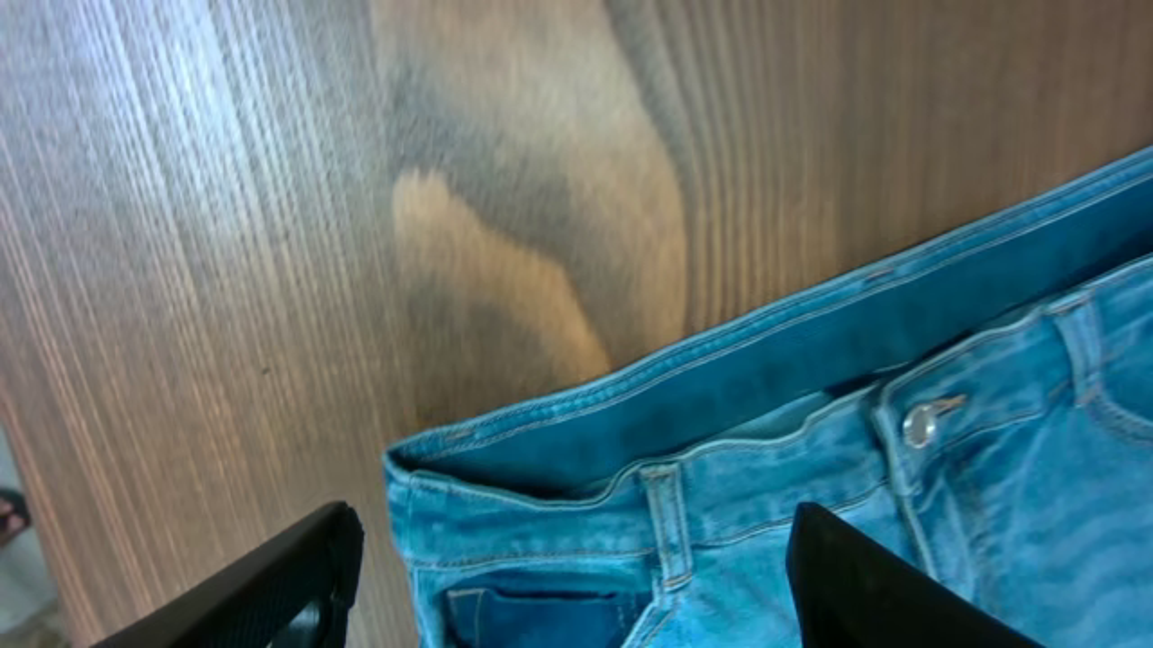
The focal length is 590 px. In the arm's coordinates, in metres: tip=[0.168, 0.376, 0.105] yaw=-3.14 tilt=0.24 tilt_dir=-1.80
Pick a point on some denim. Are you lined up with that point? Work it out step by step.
Denim: at (590, 506)
Where the gripper would land: (556, 346)
Error right in the image ≈ 0.012 m
Error up in the image ≈ -0.057 m
Image right, in the arm's axes = (cos(yaw), sin(yaw)) = (cos(-3.14), sin(-3.14)) = (-1.000, -0.002)
Image up, in the arm's axes = (-sin(yaw), cos(yaw)) = (0.002, -1.000)
Move = error right · image right + error up · image up = 0.012 · (-1.000, -0.002) + (-0.057) · (0.002, -1.000) = (-0.012, 0.057) m
Target = tip + move = (0.168, 0.376) + (-0.012, 0.057) = (0.156, 0.433) m
Distance to move = √((-0.012)² + 0.057²) = 0.058 m
Lined up (within 0.02 m)? 0.058 ≥ 0.02, so no
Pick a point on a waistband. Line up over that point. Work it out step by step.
Waistband: at (514, 483)
Where the gripper would land: (556, 346)
Error right in the image ≈ -0.015 m
Error up in the image ≈ -0.051 m
Image right, in the arm's axes = (cos(yaw), sin(yaw)) = (cos(-3.14), sin(-3.14)) = (-1.000, -0.002)
Image up, in the arm's axes = (-sin(yaw), cos(yaw)) = (0.002, -1.000)
Move = error right · image right + error up · image up = -0.015 · (-1.000, -0.002) + (-0.051) · (0.002, -1.000) = (0.015, 0.051) m
Target = tip + move = (0.168, 0.376) + (0.015, 0.051) = (0.183, 0.427) m
Distance to move = √(0.015² + 0.051²) = 0.053 m
Already lined up (within 0.02 m)? 0.053 ≥ 0.02, so no
